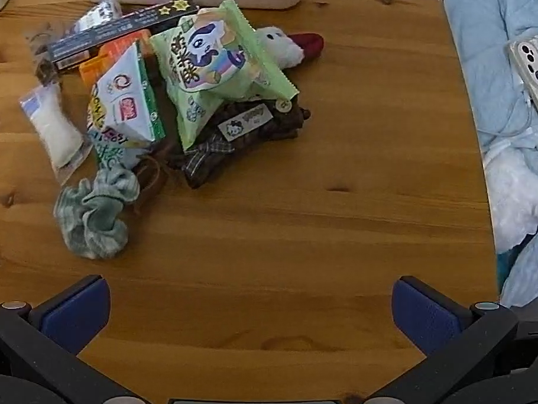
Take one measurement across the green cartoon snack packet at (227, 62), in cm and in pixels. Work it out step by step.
True size ≈ 9.0 cm
Endpoints: (167, 91), (263, 46)
Size in the image = √((263 - 167)² + (91 - 46)²) = 106 px
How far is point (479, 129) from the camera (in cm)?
51.8
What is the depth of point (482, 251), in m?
0.36
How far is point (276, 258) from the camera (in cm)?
35.5
